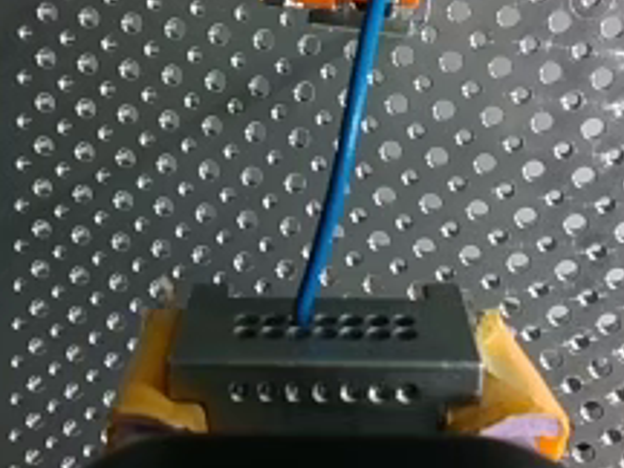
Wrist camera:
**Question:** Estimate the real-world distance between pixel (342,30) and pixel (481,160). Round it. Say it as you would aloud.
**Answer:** Eight centimetres

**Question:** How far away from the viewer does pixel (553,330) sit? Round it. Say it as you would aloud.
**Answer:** Thirty-seven centimetres

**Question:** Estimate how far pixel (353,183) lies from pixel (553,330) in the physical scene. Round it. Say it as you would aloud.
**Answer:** Eleven centimetres

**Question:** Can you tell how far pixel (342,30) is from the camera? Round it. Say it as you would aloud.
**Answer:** Thirty-six centimetres

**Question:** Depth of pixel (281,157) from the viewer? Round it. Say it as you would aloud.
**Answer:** Thirty-eight centimetres

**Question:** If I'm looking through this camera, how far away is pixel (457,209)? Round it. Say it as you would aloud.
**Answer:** Thirty-seven centimetres

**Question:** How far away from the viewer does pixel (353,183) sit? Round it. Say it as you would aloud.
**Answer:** Thirty-eight centimetres

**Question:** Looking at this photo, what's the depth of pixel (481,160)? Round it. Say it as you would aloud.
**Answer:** Thirty-seven centimetres

